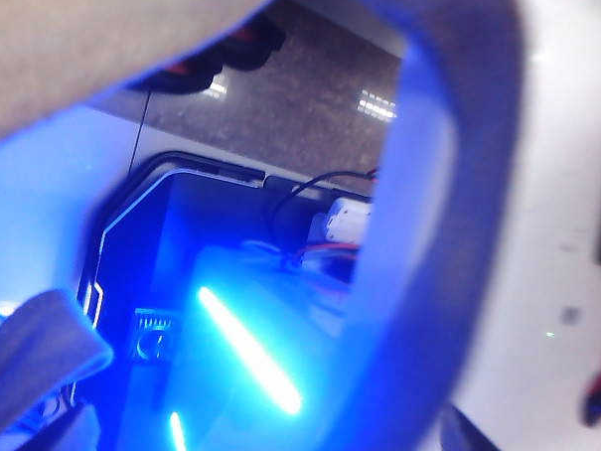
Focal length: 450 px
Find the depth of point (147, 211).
approximately 674 millimetres
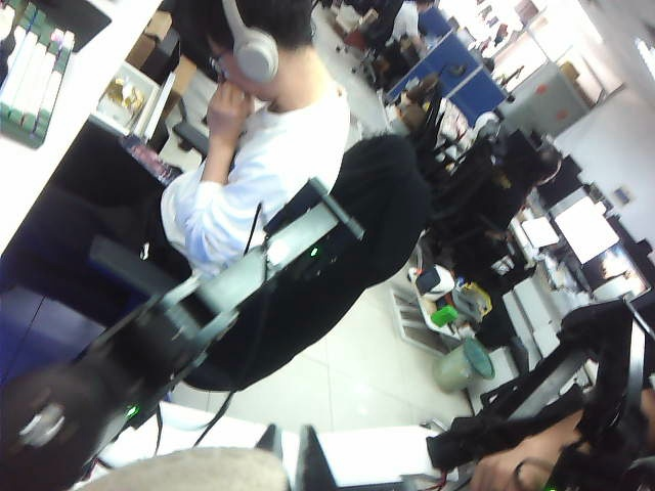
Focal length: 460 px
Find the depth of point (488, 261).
approximately 3328 millimetres
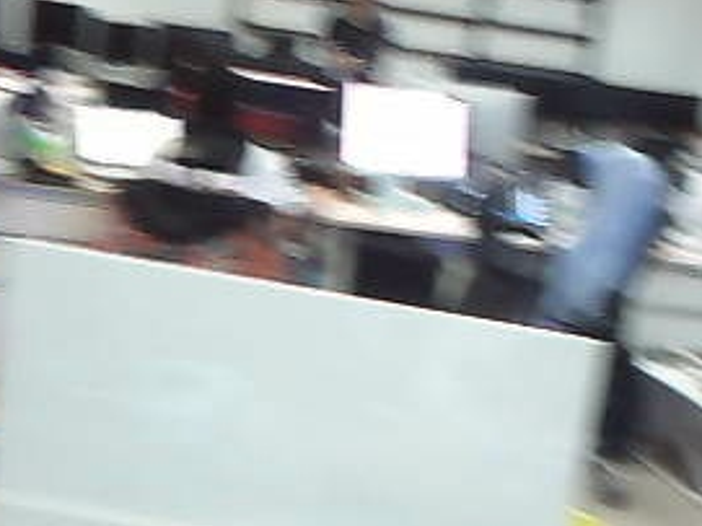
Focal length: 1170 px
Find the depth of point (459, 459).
approximately 1051 millimetres
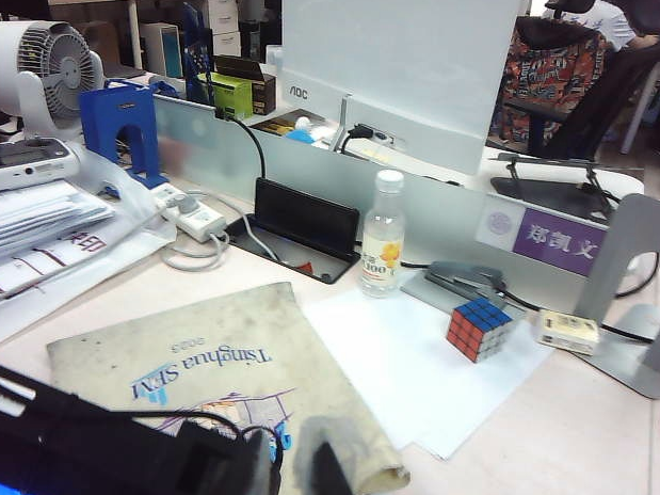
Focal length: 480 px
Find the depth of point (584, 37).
approximately 2725 millimetres
